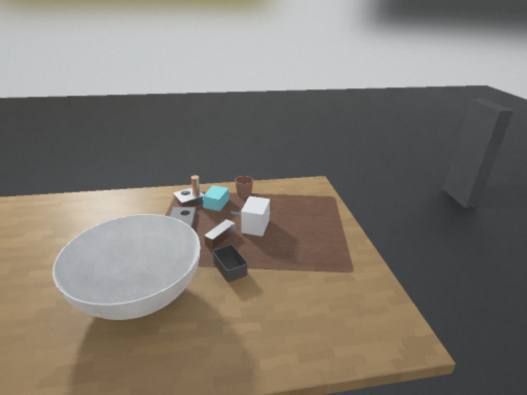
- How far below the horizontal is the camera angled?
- 31°
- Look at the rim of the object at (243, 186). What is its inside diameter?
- 49 mm
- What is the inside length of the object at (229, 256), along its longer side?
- 73 mm
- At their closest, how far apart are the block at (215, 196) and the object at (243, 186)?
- 27 mm
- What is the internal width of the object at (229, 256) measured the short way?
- 46 mm
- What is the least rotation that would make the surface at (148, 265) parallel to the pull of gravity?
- 52°
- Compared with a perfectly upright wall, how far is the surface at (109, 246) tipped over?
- 33°
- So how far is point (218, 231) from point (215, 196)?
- 150 mm
